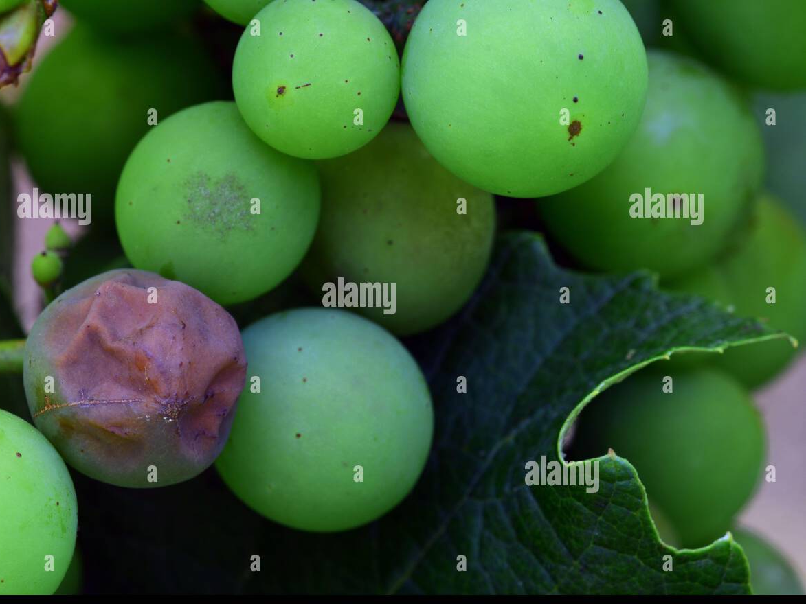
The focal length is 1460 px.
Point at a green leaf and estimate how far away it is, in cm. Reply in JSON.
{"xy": [469, 463], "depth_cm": 10.0}
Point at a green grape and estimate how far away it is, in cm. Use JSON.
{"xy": [327, 421], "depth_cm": 8.8}
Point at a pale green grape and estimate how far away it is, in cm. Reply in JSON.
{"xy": [660, 167], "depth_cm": 10.1}
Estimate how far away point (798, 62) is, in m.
0.105
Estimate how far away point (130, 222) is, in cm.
8.8
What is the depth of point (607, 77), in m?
0.081
